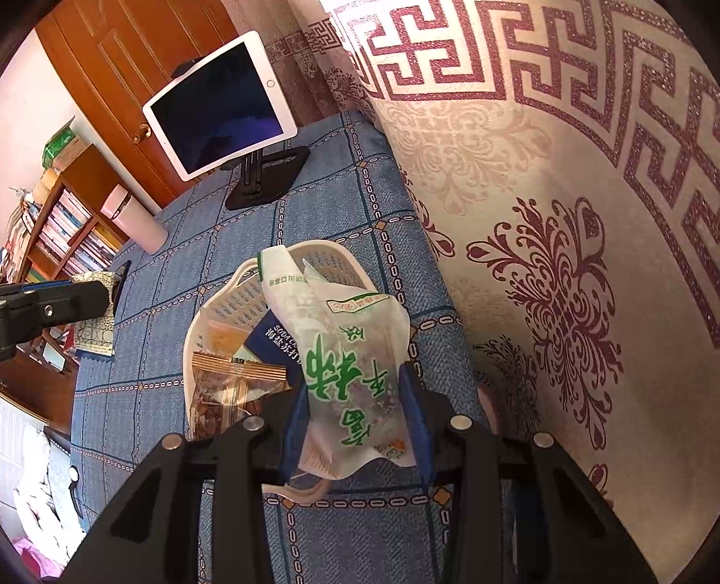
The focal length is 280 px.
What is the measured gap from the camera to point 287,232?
344 mm

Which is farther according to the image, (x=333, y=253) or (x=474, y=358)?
(x=474, y=358)

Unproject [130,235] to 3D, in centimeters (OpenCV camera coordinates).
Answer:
(-45.5, -11.7, 41.4)

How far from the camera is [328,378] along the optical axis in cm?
10.1

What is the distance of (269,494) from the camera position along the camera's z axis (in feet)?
0.609

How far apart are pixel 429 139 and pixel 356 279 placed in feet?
0.338

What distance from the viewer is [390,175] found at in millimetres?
334

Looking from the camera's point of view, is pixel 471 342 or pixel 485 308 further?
pixel 471 342

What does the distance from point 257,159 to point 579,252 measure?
17.63 inches

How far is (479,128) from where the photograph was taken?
9.1 centimetres

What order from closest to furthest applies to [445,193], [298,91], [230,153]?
[445,193]
[230,153]
[298,91]

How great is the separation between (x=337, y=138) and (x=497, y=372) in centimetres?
43.4

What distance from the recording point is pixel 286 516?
0.566ft

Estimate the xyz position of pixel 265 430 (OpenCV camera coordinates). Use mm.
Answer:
(-28, 41, 72)

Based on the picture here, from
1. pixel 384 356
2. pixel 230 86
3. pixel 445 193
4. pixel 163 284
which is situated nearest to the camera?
pixel 384 356

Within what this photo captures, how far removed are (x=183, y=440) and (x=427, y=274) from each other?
22.0 centimetres

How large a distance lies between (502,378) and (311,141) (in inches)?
19.32

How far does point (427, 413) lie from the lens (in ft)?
0.269

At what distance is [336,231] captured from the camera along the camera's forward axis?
31.5 centimetres

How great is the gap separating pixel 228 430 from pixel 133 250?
722mm

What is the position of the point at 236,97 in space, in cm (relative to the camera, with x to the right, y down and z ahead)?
(-16.2, -25.8, 27.9)

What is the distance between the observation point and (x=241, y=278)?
225mm

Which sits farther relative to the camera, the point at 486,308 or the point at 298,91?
the point at 298,91
